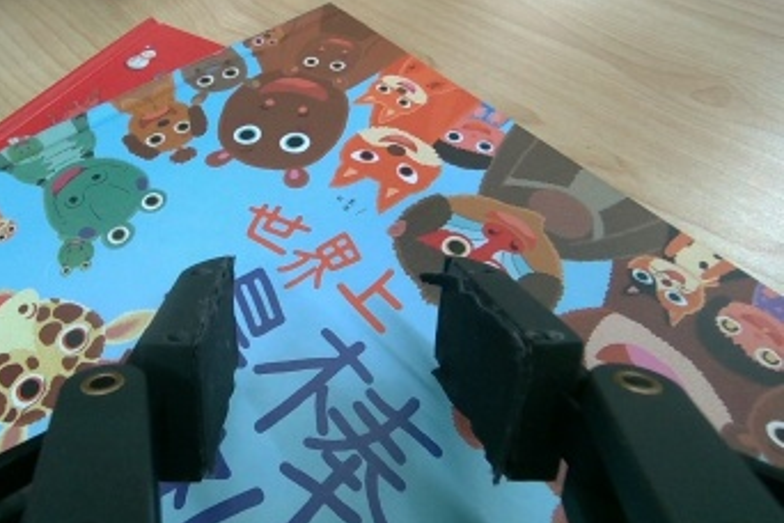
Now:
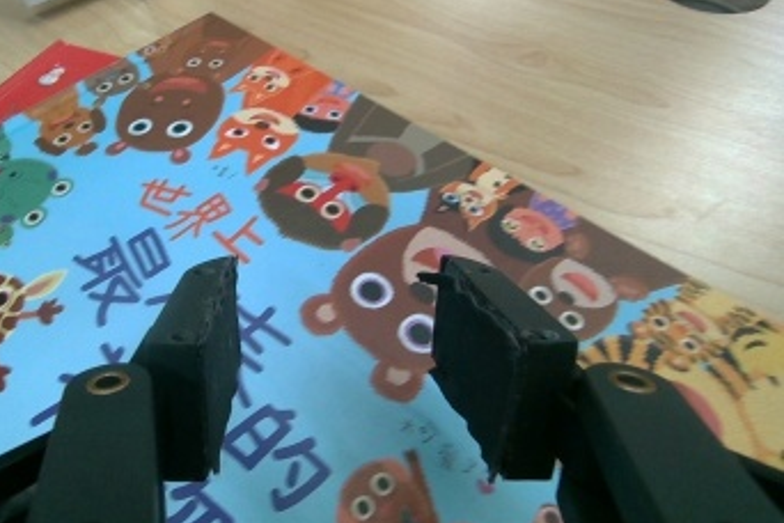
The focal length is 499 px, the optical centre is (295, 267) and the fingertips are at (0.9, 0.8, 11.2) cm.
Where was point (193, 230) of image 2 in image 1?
[313, 278]
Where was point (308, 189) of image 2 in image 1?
[456, 241]
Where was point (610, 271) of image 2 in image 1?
out of view
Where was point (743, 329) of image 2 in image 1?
out of view
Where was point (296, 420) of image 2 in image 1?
out of view
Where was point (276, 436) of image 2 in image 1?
out of view
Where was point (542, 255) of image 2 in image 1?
[777, 375]
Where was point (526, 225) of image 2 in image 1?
[750, 329]
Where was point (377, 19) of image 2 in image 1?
[514, 28]
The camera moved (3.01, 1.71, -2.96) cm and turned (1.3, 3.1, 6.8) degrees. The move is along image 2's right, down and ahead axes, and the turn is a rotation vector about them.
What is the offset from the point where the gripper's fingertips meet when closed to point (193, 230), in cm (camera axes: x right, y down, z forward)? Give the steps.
In image 1: (313, 278)
Lens distortion: small
Corrected for the turn = (313, 278) rotated by (-1.3, -3.1, -6.8) degrees = (288, 289)
Disparity in x = 288 - 193 = 95 px
Pixels from centre = 288 - 295 = -7 px
Depth = (focal length * move right - pixels from centre * move ahead) / disparity = (499 * 3.01 - (-7) * (-2.96)) / 95 = (1501.99 - 20.72) / 95 = 1481.27 / 95 = 15.6 cm
Right of the camera = (x - centre x) * depth / focal length = (193 - 295) * 15.6 / 499 = -3.2 cm
Down from the camera = (y - centre y) * depth / focal length = (230 - 267) * 15.6 / 499 = -1.2 cm
Offset = (right, down, depth) - fingertips = (-3.2, -1.2, 15.6) - (0.9, 0.8, 11.2) = (-4.1, -2.0, 4.4) cm
Between the fingers? no
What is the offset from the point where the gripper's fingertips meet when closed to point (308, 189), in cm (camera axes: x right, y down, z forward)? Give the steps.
In image 1: (456, 241)
Lens distortion: small
Corrected for the turn = (456, 241) rotated by (-1.3, -3.1, -6.8) degrees = (423, 236)
Disparity in x = 423 - 308 = 115 px
Pixels from centre = 423 - 295 = 128 px
Depth = (focal length * move right - pixels from centre * move ahead) / disparity = (499 * 3.01 - 128 * (-2.96)) / 115 = (1501.99 - (-378.88)) / 115 = 1880.87 / 115 = 16.4 cm
Right of the camera = (x - centre x) * depth / focal length = (308 - 295) * 16.4 / 499 = 0.4 cm
Down from the camera = (y - centre y) * depth / focal length = (189 - 267) * 16.4 / 499 = -2.6 cm
Offset = (right, down, depth) - fingertips = (0.4, -2.6, 16.4) - (0.9, 0.8, 11.2) = (-0.5, -3.4, 5.2) cm
Between the fingers? no
